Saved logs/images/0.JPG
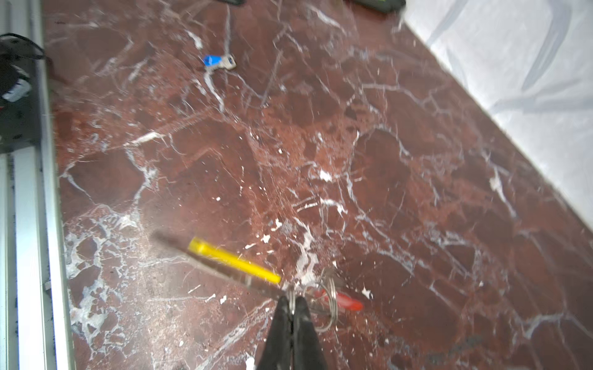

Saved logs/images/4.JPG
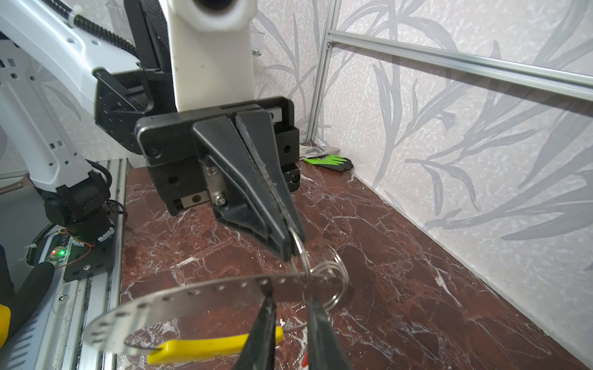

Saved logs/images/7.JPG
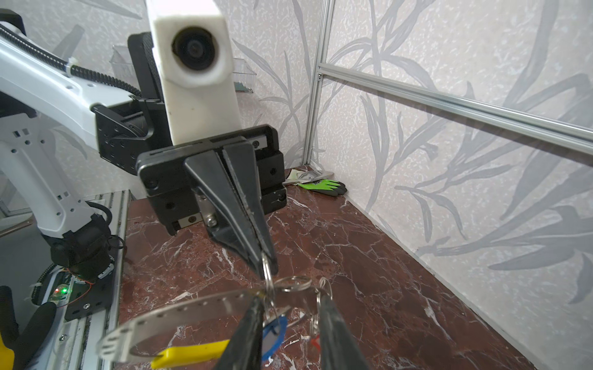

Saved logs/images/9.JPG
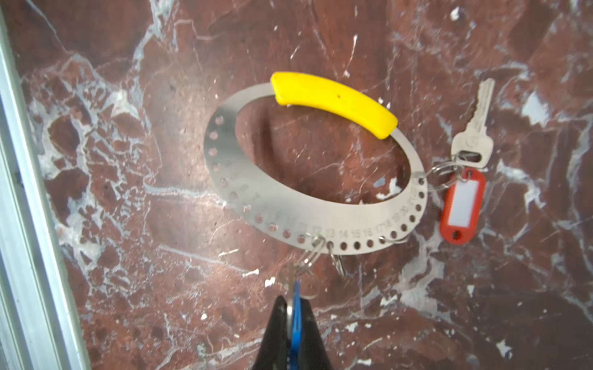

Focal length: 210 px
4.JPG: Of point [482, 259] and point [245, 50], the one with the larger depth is point [482, 259].
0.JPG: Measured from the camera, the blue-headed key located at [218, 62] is 37.4 centimetres away.
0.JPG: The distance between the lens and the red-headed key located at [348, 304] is 25.6 centimetres.
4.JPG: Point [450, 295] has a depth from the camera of 45.1 centimetres.
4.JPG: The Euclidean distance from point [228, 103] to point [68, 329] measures 43.9 centimetres.
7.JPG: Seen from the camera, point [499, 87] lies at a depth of 41.5 centimetres.
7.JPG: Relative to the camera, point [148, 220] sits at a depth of 62.1 centimetres.
